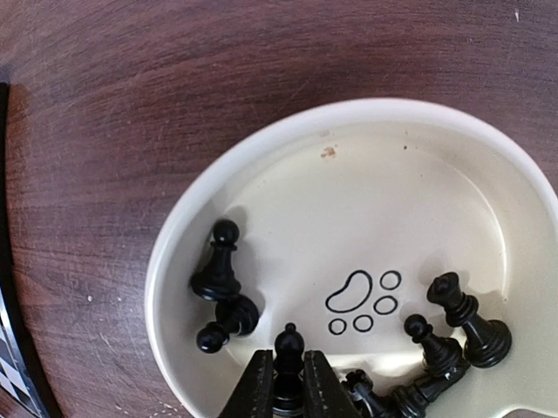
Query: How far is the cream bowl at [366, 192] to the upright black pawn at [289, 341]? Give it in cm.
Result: About 5.6 centimetres.
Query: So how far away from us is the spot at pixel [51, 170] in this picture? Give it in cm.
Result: About 11.1 centimetres.
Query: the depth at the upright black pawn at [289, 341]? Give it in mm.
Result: About 93 millimetres.
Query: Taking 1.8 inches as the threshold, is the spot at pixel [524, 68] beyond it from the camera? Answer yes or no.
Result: Yes.
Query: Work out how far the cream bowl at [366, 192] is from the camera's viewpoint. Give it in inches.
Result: About 3.3 inches.
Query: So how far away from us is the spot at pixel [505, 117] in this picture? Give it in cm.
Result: About 8.2 centimetres.
